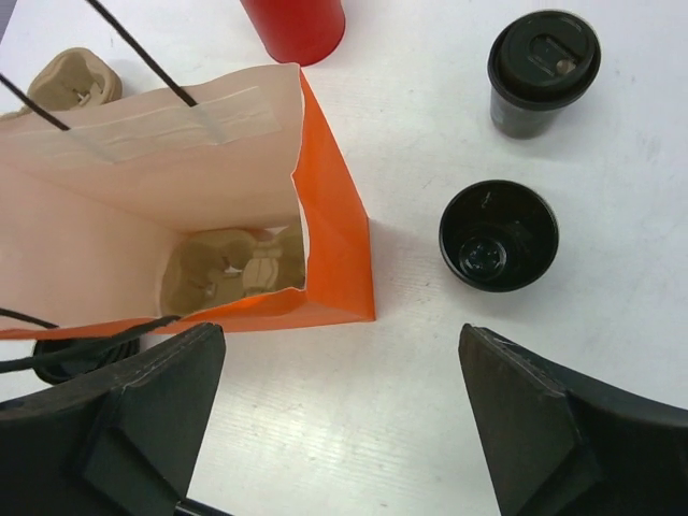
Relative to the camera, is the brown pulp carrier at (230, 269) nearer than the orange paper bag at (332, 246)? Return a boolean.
false
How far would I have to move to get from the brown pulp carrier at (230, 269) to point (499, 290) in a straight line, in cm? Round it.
28 centimeters
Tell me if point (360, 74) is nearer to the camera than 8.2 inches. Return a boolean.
false
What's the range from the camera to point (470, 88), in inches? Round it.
18 inches
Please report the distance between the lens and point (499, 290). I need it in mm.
322 millimeters
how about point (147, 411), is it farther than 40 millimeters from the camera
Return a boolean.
true
